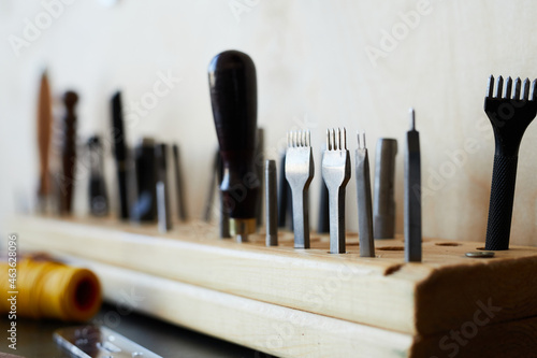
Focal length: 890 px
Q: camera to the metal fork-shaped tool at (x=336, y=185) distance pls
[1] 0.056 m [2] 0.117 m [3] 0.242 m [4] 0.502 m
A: 4
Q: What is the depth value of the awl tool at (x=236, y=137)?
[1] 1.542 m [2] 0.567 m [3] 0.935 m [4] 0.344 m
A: 2
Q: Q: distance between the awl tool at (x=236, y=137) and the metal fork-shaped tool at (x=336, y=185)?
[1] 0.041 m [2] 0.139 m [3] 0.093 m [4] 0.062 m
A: 3
